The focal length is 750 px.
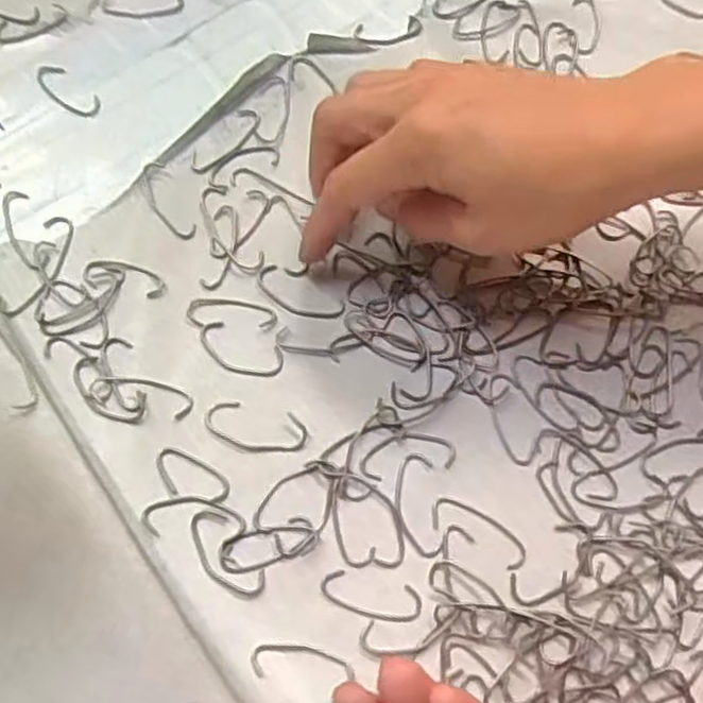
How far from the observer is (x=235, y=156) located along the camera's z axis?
0.339m

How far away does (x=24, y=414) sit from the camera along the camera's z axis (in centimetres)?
30.1

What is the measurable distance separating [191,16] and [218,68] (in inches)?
1.33

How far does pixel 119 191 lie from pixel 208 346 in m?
0.086

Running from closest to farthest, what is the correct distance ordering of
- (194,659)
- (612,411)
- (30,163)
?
(194,659)
(612,411)
(30,163)

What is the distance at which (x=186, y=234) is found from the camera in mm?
327

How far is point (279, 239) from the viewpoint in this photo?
323mm

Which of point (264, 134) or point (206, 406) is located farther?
point (264, 134)

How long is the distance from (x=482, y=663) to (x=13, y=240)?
0.259 metres

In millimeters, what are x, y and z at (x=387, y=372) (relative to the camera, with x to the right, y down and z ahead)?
(14, 8, 302)

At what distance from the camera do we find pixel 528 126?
244mm

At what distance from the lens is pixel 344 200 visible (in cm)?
27.6

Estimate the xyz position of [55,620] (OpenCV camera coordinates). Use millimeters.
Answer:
(-109, 99, 276)

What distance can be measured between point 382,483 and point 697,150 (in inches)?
6.26

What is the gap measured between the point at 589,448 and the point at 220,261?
171mm

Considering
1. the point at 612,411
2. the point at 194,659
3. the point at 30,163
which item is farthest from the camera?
the point at 30,163

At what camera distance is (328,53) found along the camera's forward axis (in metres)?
0.356

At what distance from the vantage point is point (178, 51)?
360 millimetres

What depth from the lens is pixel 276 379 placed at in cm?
30.3

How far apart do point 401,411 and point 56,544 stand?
0.465ft

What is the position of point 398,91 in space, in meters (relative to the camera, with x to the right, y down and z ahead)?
(0.017, -0.094, 0.270)

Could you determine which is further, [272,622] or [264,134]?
[264,134]
